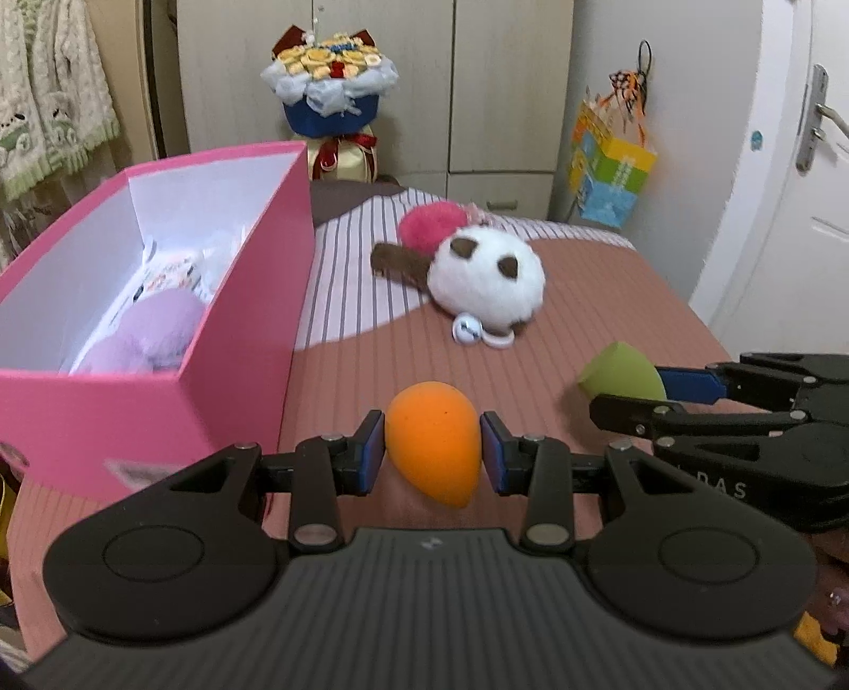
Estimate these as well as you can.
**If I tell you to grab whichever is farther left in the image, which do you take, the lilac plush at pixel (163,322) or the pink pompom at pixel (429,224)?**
The lilac plush

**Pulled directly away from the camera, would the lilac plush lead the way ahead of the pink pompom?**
No

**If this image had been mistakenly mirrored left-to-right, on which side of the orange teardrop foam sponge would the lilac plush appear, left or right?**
Right

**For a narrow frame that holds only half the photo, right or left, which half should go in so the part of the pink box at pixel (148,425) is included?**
Left

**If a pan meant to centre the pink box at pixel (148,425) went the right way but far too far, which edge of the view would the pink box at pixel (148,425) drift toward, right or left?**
Right

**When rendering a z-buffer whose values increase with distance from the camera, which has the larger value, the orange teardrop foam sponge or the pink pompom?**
The pink pompom

